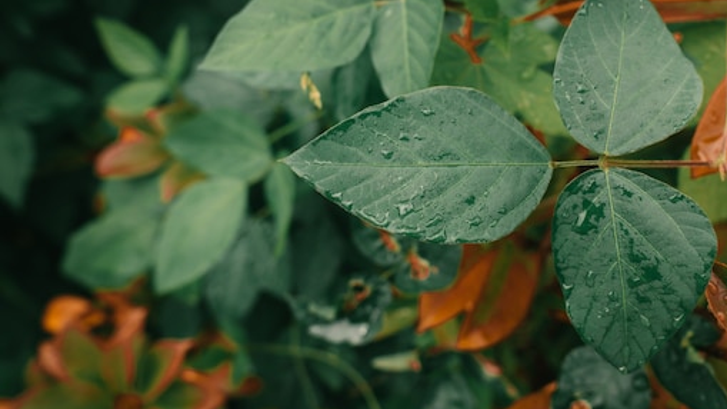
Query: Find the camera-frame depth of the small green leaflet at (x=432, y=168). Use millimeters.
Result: Maybe 240 millimeters.
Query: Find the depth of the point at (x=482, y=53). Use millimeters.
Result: Maybe 323 millimeters.
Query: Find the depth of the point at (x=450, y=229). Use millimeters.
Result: Maybe 235 millimeters.
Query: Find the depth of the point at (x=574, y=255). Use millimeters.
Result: Maybe 240 millimeters.
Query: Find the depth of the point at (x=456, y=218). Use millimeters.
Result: Maybe 237 millimeters.
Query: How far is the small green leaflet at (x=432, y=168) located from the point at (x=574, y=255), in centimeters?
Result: I get 4.5 centimeters.
